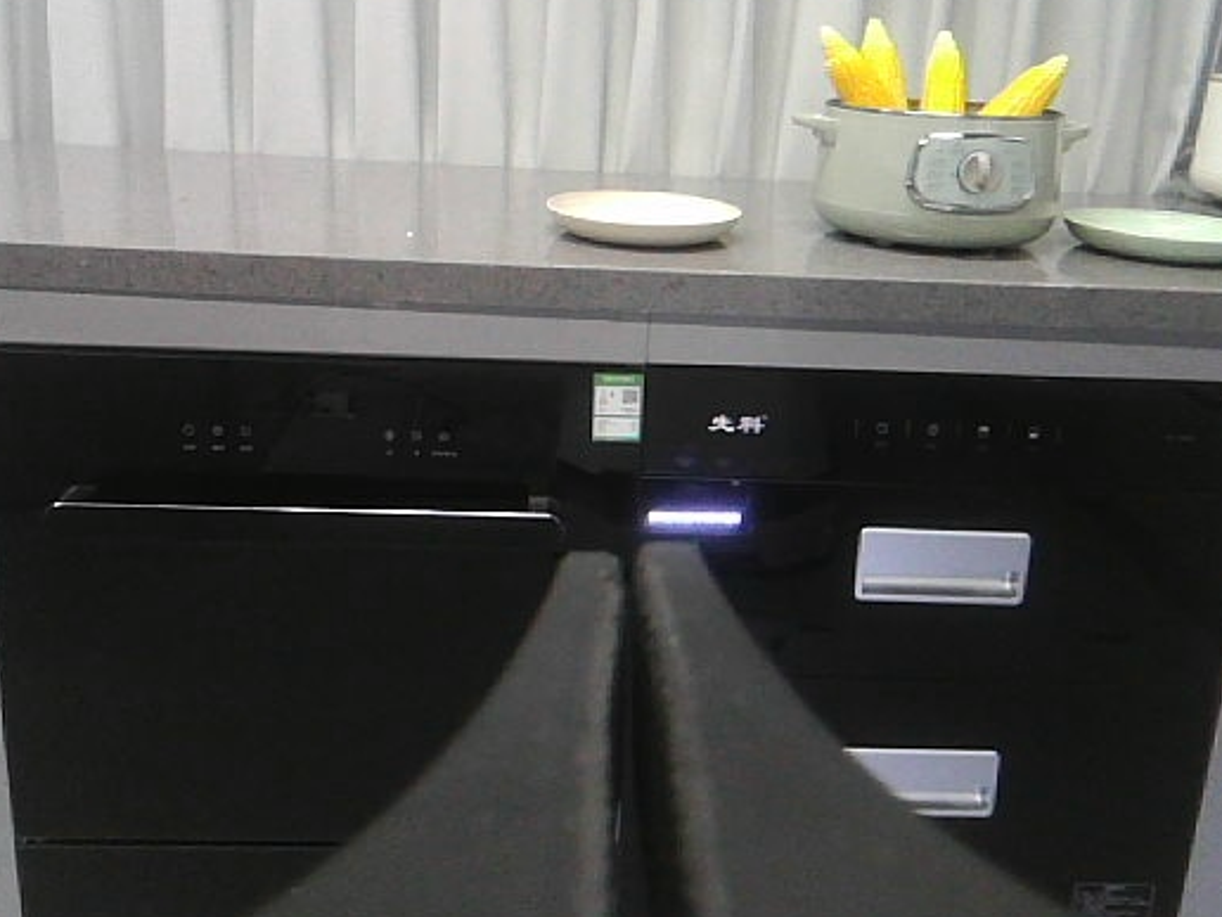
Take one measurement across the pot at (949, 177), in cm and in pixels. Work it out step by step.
Actual span ≈ 22.6 cm
Edge pixels: (820, 170), (1056, 183)
Span in the image = √((1056 - 820)² + (183 - 170)²) = 236 px
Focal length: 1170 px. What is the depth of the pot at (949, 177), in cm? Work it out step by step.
Depth = focal length × actual span / span in the image = 1170 × 22.6 / 236 = 112.0 cm
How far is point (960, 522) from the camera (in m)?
1.10
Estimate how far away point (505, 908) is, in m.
0.06
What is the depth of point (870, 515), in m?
1.10
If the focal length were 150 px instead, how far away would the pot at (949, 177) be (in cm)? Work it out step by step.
Depth = focal length × actual span / span in the image = 150 × 22.6 / 236 = 14.4 cm
